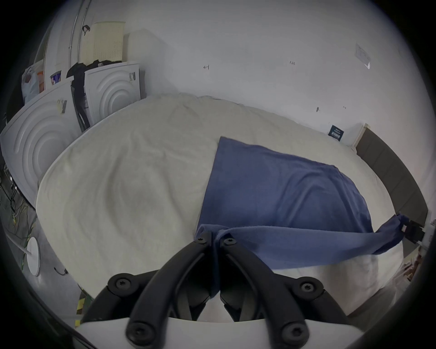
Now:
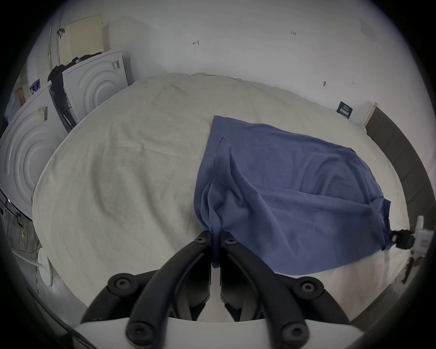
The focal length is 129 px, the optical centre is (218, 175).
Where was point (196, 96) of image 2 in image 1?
[205, 118]
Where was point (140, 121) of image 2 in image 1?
[160, 133]
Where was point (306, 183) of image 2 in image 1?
[289, 189]
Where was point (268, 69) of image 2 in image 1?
[267, 96]
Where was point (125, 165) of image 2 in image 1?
[149, 165]
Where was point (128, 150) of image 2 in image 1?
[151, 155]
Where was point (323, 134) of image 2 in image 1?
[309, 155]
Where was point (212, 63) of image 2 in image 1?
[219, 88]
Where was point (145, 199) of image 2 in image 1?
[168, 191]
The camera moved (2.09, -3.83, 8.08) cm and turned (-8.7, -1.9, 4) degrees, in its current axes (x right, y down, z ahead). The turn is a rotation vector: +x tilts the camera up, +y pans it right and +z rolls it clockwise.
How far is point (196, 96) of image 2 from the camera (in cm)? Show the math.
In image 1: (205, 118)
Lens distortion: too large to triangulate
Estimated depth ≈ 42.8 cm
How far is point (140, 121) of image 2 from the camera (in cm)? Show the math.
In image 1: (160, 133)
Lens distortion: too large to triangulate
Estimated depth ≈ 31.0 cm
